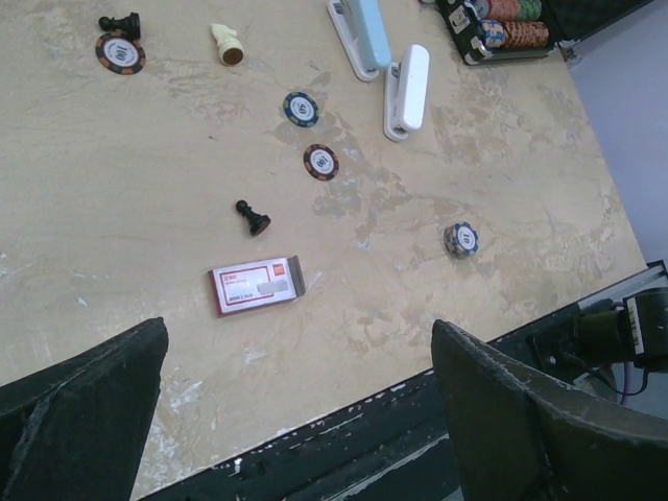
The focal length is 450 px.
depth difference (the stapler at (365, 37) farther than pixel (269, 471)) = 14.8 centimetres
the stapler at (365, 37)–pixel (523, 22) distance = 32.7 centimetres
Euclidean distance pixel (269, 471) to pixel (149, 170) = 26.0 centimetres
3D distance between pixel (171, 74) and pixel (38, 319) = 23.6 centimetres
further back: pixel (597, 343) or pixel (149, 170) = pixel (597, 343)
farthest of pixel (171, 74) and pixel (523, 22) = pixel (523, 22)
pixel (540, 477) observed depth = 7.7 centimetres
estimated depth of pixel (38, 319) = 29.9 centimetres
